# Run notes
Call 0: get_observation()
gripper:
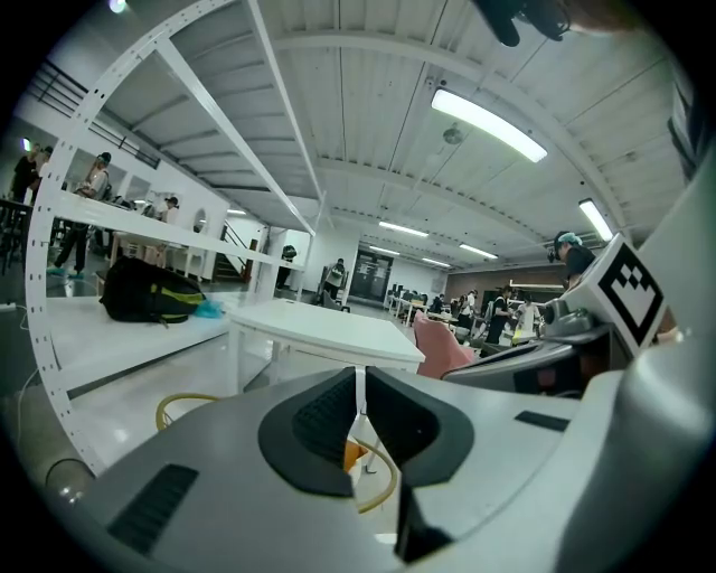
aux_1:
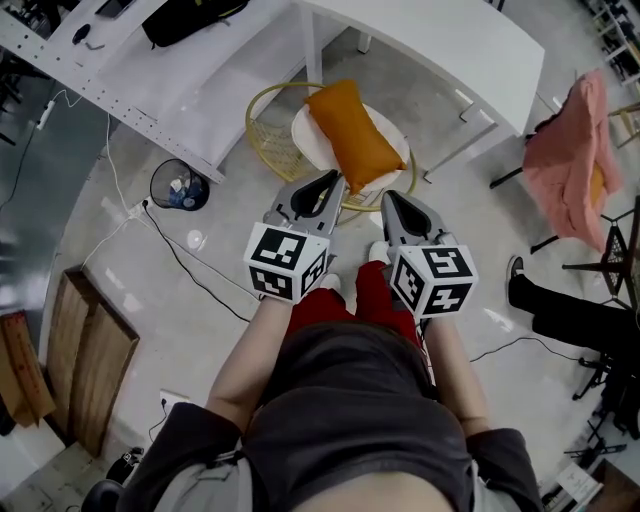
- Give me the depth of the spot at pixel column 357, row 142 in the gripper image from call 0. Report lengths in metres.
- 2.04 metres
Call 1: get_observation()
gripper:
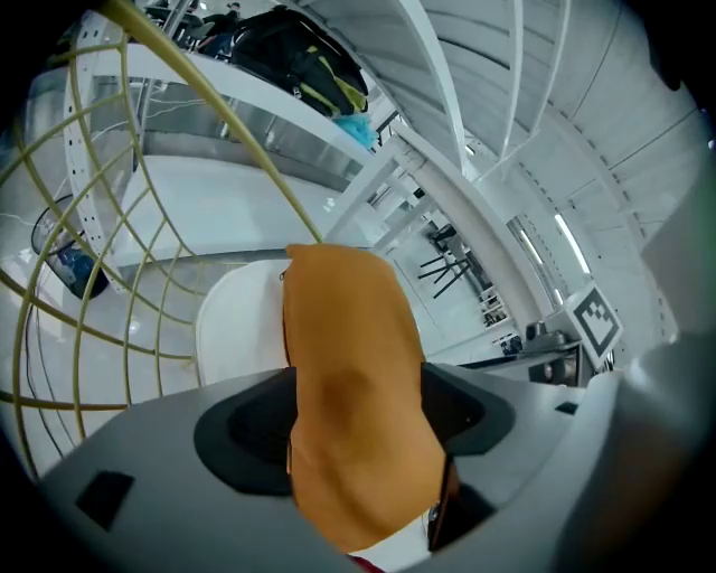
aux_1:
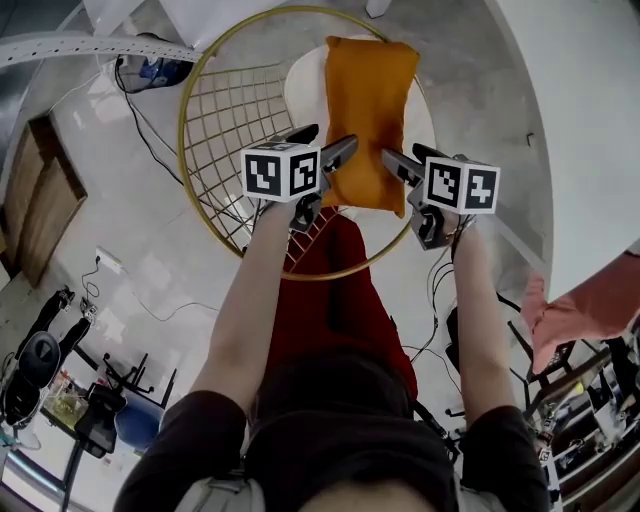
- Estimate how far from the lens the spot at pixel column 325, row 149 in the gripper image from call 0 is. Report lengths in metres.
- 2.29 metres
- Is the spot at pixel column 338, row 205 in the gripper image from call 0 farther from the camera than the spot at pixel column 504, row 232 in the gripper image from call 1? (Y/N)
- Y
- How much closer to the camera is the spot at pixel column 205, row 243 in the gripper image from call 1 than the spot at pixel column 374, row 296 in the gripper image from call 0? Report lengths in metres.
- 4.87 metres
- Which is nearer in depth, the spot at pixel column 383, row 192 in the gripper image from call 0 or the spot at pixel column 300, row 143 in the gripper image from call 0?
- the spot at pixel column 300, row 143 in the gripper image from call 0
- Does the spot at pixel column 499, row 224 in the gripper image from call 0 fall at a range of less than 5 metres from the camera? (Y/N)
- Y
